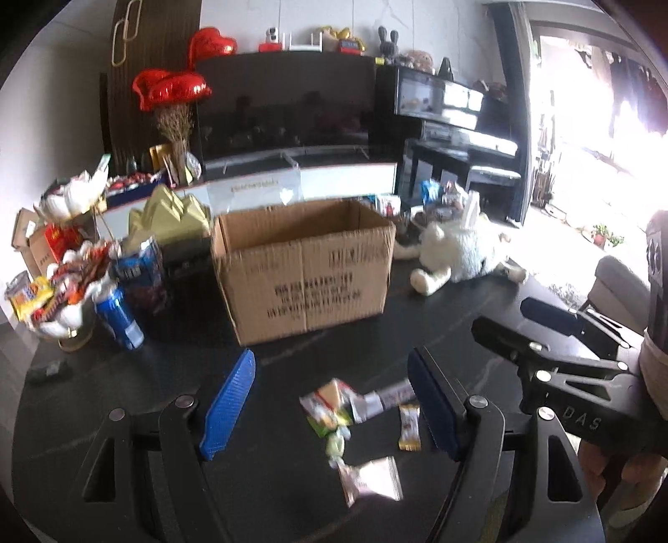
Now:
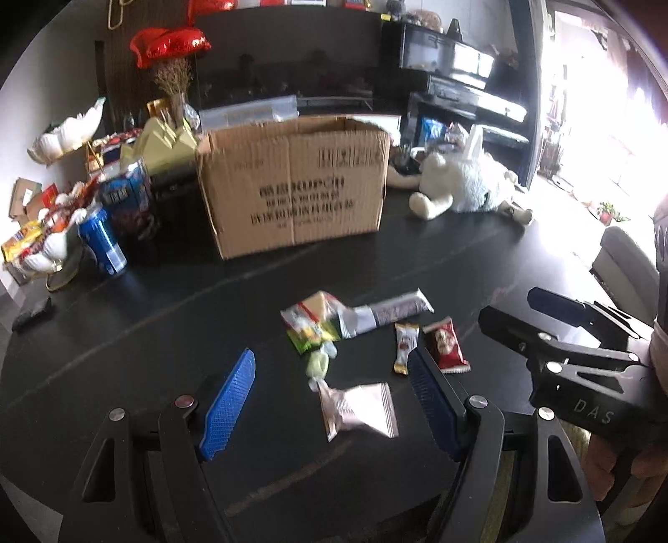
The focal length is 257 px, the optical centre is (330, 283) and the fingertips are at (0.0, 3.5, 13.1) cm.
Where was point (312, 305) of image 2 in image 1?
[328, 394]
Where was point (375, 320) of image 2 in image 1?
[382, 405]
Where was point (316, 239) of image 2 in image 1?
[326, 325]
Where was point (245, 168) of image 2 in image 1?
[261, 270]
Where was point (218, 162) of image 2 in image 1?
[235, 265]
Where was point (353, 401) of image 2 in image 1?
[366, 476]
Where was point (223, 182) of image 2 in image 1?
[241, 283]
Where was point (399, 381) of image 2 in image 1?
[403, 454]
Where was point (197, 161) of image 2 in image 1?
[215, 265]
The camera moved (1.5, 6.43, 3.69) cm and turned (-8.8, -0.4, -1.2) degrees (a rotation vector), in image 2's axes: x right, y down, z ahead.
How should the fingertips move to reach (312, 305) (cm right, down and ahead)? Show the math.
Same point in image 1: (328, 394)
Lens distortion: too large to triangulate
Estimated depth ≈ 26.9 cm
Right of the camera = (x − centre x) × depth / focal length = (312 − 330) × 26.9 / 257 = -1.9 cm
Down from the camera = (y − centre y) × depth / focal length = (305 − 283) × 26.9 / 257 = 2.3 cm
Offset = (right, down, depth) − fingertips = (-1.9, 2.3, 26.9) − (0.0, 3.5, 13.1) = (-1.9, -1.2, 13.8) cm
Would the fingertips close on that exact spot? no
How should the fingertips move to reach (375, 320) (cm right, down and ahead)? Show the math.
Same point in image 1: (382, 405)
Lens distortion: too large to triangulate
Estimated depth ≈ 25.7 cm
Right of the camera = (x − centre x) × depth / focal length = (375 − 330) × 25.7 / 257 = 4.5 cm
Down from the camera = (y − centre y) × depth / focal length = (320 − 283) × 25.7 / 257 = 3.7 cm
Offset = (right, down, depth) − fingertips = (4.5, 3.7, 25.7) − (0.0, 3.5, 13.1) = (4.5, 0.2, 12.6) cm
Would the fingertips close on that exact spot? no
